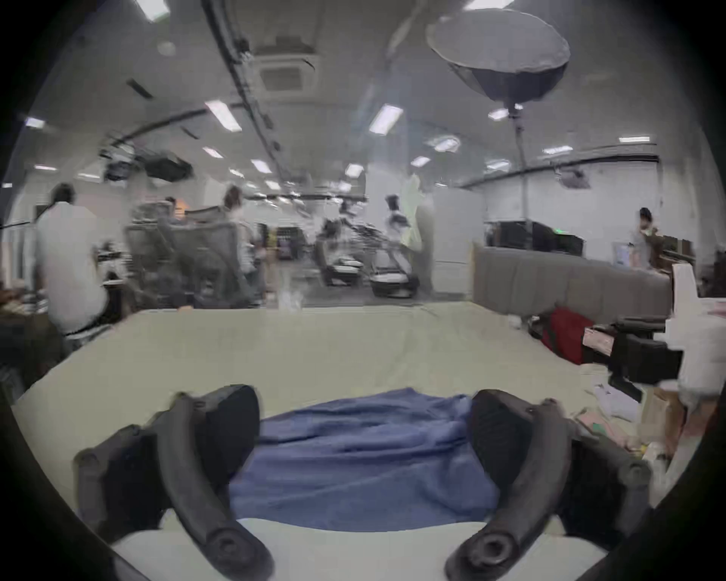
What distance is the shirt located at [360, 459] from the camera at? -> About 27 centimetres
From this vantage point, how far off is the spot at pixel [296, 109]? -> About 454 centimetres
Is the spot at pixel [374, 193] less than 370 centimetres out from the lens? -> Nope
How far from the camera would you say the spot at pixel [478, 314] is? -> About 105 centimetres
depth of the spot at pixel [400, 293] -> About 313 centimetres
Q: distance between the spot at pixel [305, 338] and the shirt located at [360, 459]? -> About 51 centimetres
